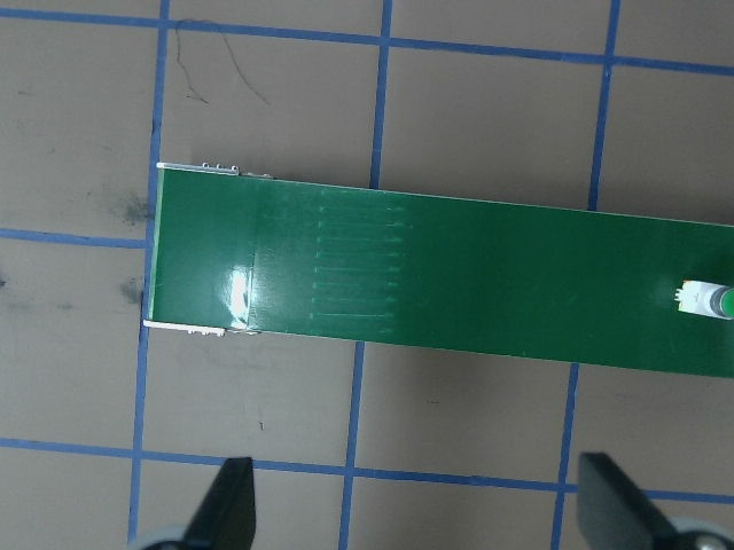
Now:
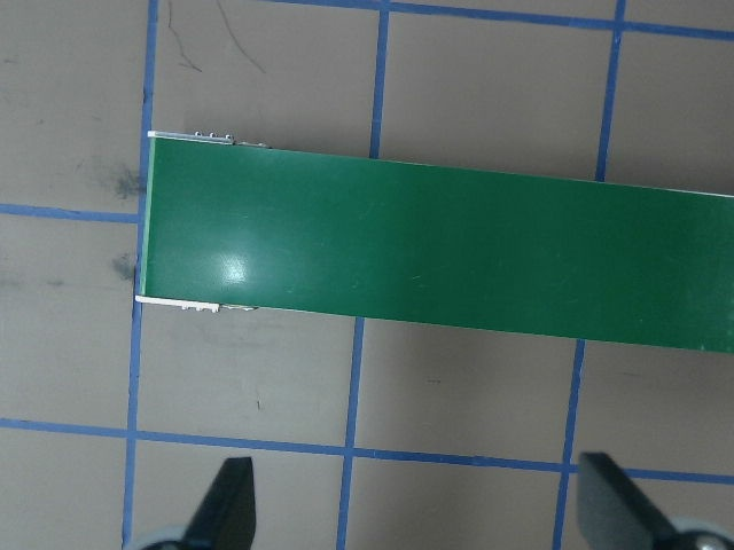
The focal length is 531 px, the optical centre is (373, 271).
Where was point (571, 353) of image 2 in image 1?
[566, 376]
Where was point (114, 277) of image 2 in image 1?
[121, 301]
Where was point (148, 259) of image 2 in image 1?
[156, 285]
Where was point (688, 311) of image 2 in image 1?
[678, 336]
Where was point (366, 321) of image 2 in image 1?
[366, 345]
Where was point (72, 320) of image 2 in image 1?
[80, 342]
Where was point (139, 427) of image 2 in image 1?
[144, 448]
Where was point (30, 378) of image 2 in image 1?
[38, 399]
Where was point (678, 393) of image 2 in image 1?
[670, 414]
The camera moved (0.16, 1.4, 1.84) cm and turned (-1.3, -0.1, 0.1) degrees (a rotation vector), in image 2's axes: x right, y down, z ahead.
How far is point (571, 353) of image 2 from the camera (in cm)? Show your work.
Same point in image 1: (566, 376)
Lens distortion: small
Without the rotation = (566, 376) rotated by (1.3, 0.1, -0.1) degrees = (566, 363)
Shift in y = 363 − 353 = 10 px
Pixels from centre = 363 − 271 = 92 px
Depth = (focal length × move down − pixels from centre × move ahead) / shift = (531 × 1.4 − 92 × 1.84) / 10 = (743.4 − 169.28) / 10 = 574.12 / 10 = 57.4 cm
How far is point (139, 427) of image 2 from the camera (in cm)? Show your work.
Same point in image 1: (144, 448)
Lens distortion: small
Without the rotation = (144, 448) rotated by (1.3, 0.1, -0.1) degrees = (147, 435)
Shift in x = 147 − 139 = 8 px, too small to triangulate
Depth ≈ 58.4 cm
